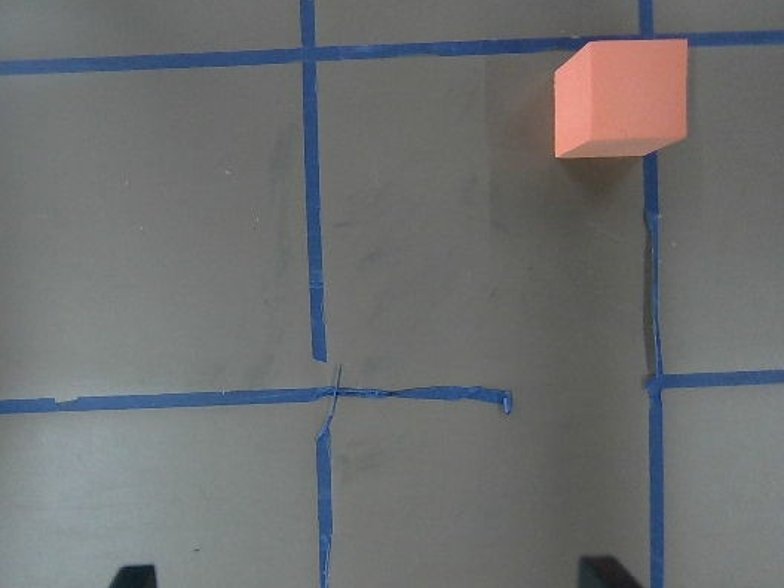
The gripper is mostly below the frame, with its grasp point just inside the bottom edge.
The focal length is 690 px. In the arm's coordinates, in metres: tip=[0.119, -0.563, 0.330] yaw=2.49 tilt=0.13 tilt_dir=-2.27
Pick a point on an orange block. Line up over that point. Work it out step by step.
Orange block: at (621, 100)
Going straight down, the gripper lands at: (331, 419)
Gap right in the picture ~ 0.181 m
Gap up in the picture ~ 0.201 m
Picture right, in the arm's axes = (cos(yaw), sin(yaw)) = (cos(2.49), sin(2.49)) = (-0.795, 0.606)
Picture up, in the arm's axes = (-sin(yaw), cos(yaw)) = (-0.606, -0.795)
Move = gap right * picture right + gap up * picture up = 0.181 * (-0.795, 0.606) + 0.201 * (-0.606, -0.795) = (-0.266, -0.050) m
New position = tip + move = (0.119, -0.563) + (-0.266, -0.050) = (-0.147, -0.613) m
Length of the move = sqrt((-0.266)**2 + (-0.050)**2) = 0.271 m
Lined up already (within 0.02 m)? 0.271 >= 0.02, so no
